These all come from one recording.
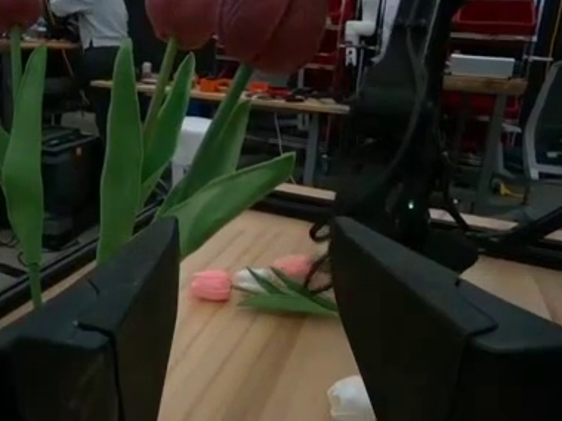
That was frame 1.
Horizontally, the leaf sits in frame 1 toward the left.
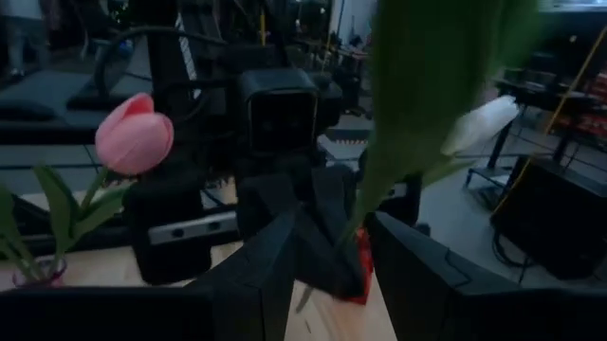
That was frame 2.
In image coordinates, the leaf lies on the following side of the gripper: left.
